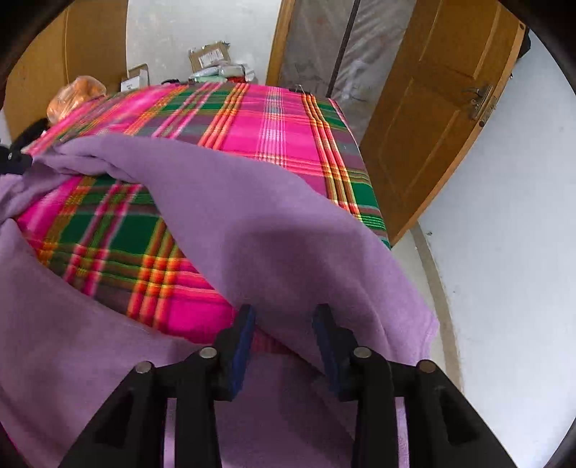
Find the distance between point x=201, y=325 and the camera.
Somewhere near 12.0 centimeters.
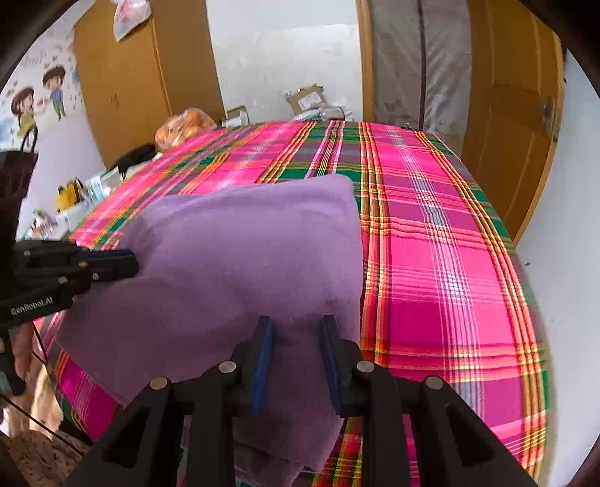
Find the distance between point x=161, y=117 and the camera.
Somewhere near 87.6 centimeters.
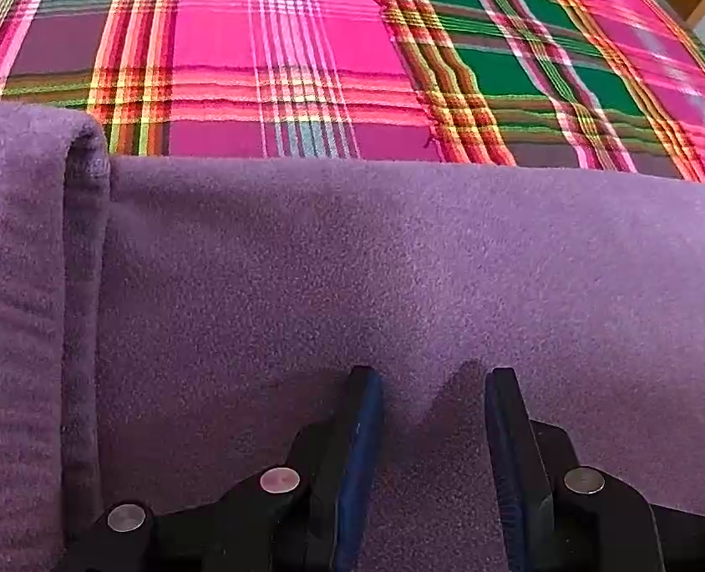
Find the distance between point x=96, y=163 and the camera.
Somewhere near 11.1 centimeters.
